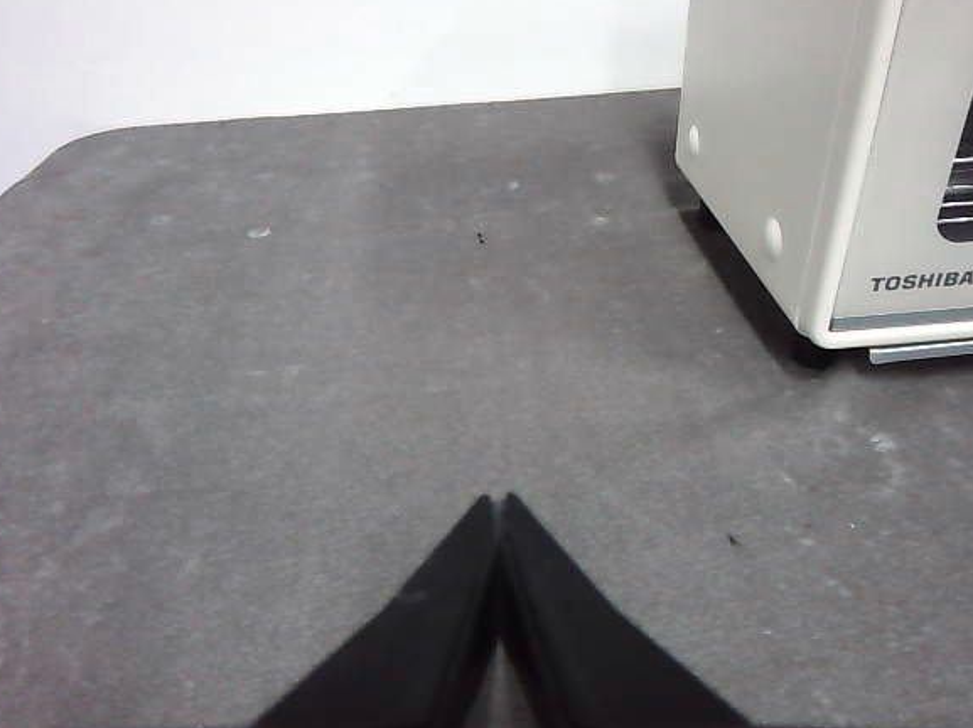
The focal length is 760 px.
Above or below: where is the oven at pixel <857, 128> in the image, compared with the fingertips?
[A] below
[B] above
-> [B] above
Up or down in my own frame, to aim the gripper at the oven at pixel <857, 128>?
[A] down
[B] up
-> [B] up
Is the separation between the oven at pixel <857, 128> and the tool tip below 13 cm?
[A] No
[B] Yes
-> [A] No
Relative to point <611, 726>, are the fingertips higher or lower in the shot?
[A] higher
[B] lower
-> [A] higher
